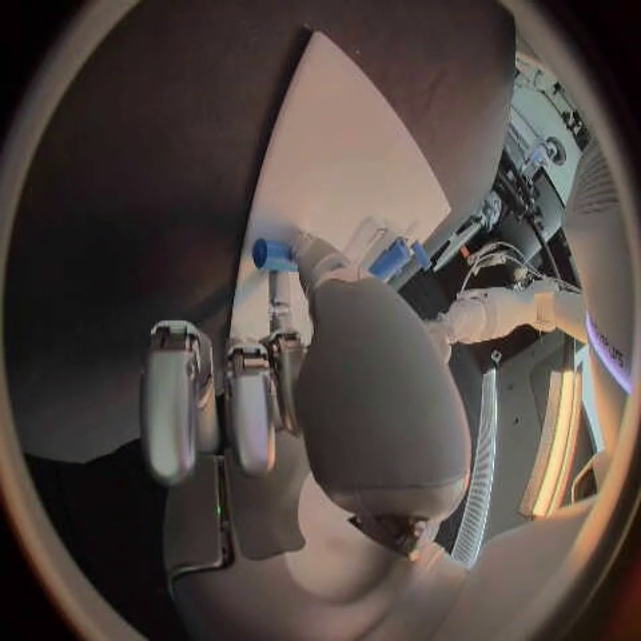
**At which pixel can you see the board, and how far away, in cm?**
<350, 160>, 9.1 centimetres

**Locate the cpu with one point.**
no cpu in this image

